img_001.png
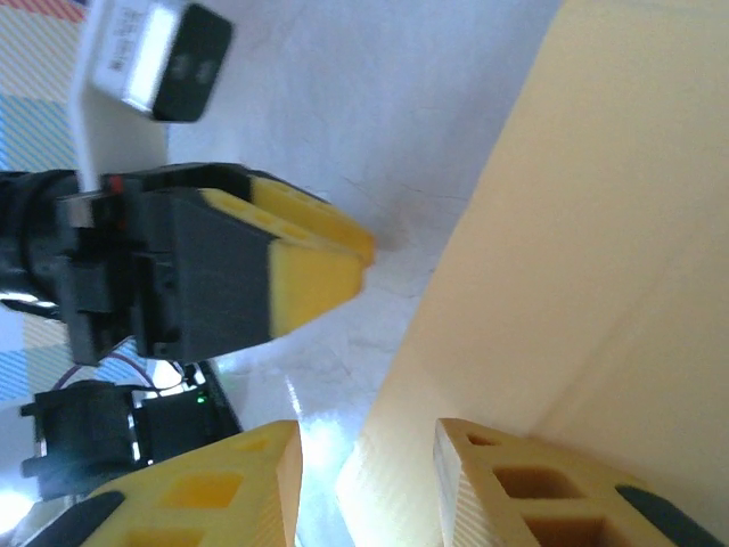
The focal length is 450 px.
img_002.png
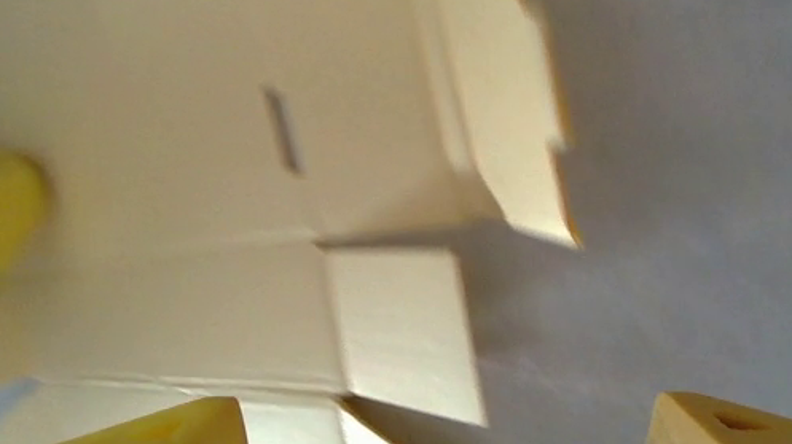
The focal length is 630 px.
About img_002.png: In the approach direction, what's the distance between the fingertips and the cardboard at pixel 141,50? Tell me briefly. 9.7 cm in the pointing direction.
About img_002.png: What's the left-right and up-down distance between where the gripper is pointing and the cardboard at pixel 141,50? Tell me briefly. That's 8.0 cm to the left and 3.4 cm up.
